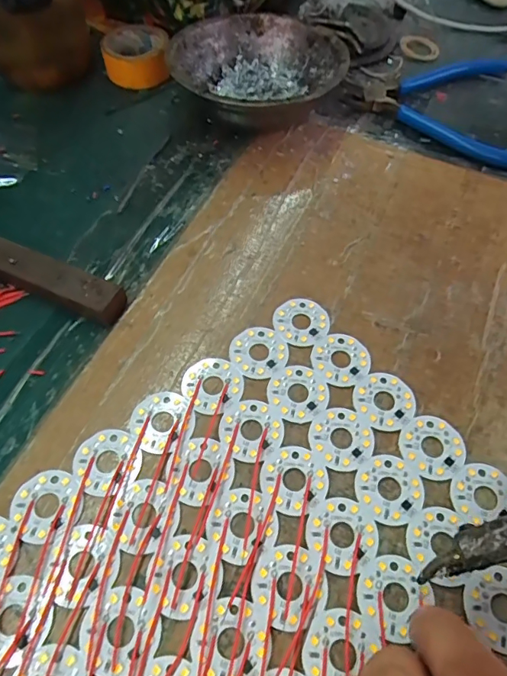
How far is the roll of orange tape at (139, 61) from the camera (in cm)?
37.9
